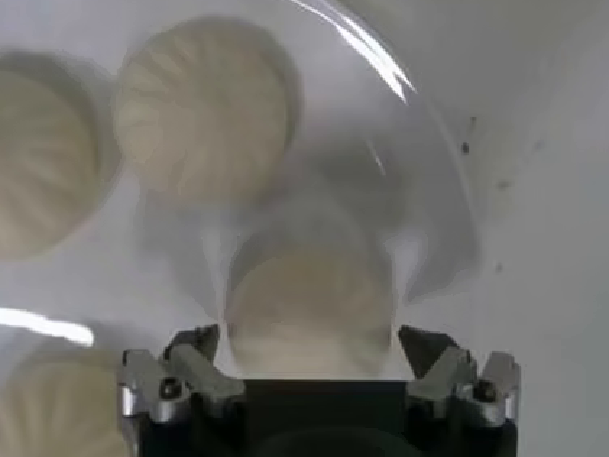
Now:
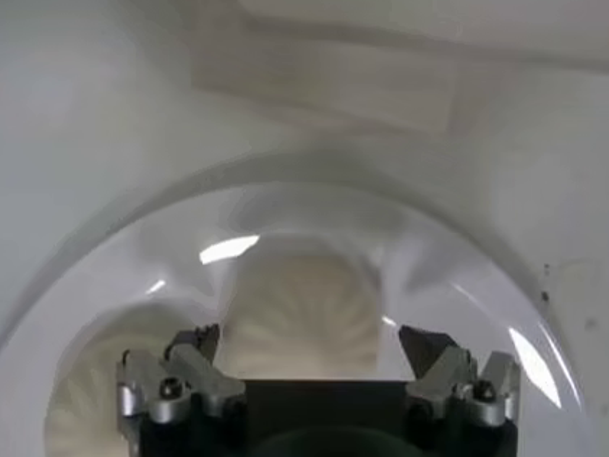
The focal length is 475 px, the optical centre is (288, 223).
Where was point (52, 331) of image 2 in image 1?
out of view
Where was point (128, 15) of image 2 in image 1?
out of view
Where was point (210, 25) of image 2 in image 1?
out of view
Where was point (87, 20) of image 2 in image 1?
out of view
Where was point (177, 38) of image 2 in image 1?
out of view
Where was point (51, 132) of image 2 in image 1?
out of view
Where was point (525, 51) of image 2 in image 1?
out of view
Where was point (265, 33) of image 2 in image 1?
out of view
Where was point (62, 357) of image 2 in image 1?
out of view
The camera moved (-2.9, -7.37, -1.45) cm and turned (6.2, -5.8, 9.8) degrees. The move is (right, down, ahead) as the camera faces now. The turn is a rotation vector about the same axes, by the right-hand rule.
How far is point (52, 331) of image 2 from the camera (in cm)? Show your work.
In image 1: out of view, so can't triangulate
Depth by eye ≈ 23.1 cm
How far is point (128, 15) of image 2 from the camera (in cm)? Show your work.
In image 1: out of view, so can't triangulate
Depth by eye ≈ 28.0 cm
